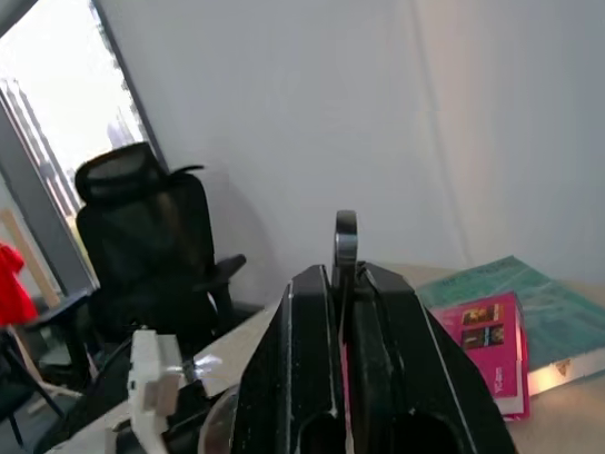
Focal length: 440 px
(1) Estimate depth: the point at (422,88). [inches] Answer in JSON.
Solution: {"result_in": 34.1}
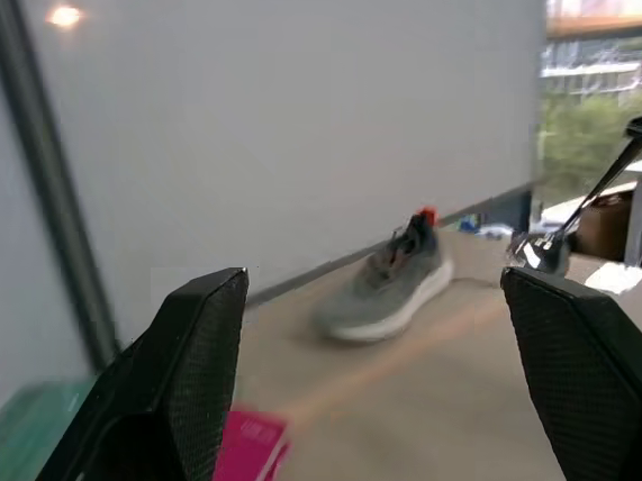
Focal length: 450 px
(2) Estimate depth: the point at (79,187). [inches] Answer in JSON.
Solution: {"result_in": 27.3}
